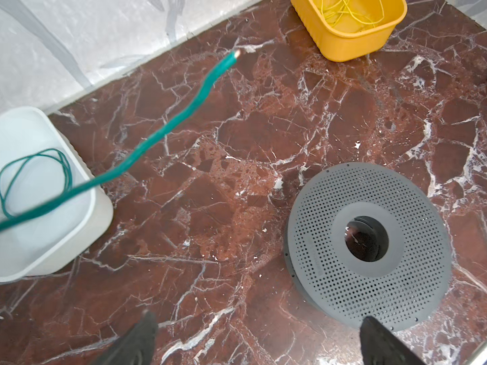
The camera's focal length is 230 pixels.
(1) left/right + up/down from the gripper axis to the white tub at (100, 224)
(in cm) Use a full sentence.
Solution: The alignment correction needed for the white tub at (100, 224) in the tool frame is 23.0 centimeters left and 9.1 centimeters down.
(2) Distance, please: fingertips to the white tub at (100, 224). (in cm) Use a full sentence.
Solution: Measured from the fingertips, the white tub at (100, 224) is 33.7 centimeters away.
